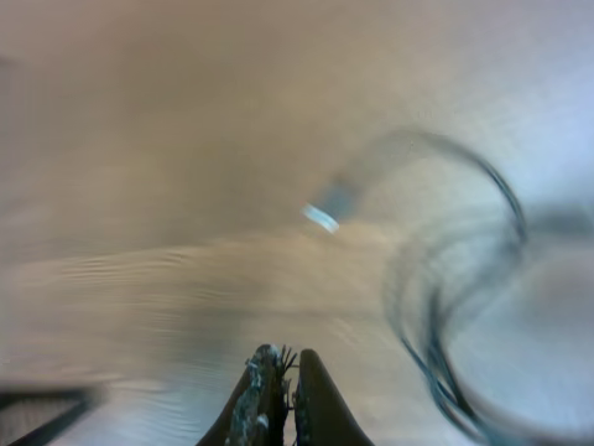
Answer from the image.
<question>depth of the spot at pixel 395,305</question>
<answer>about 33.8 cm</answer>
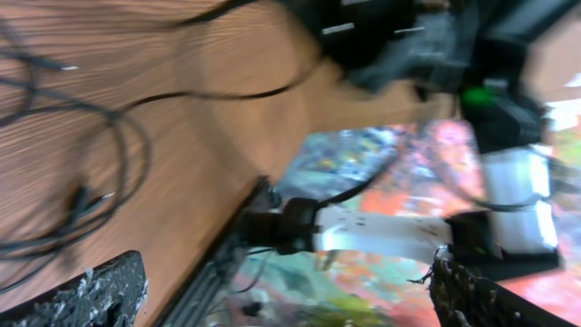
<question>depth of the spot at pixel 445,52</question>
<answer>about 22.8 cm</answer>
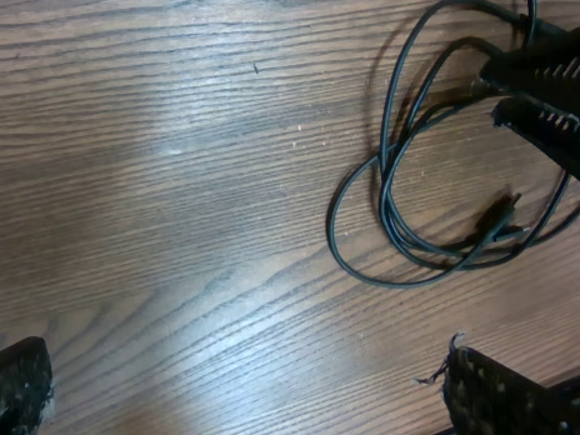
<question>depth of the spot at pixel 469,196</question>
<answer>about 31.3 cm</answer>
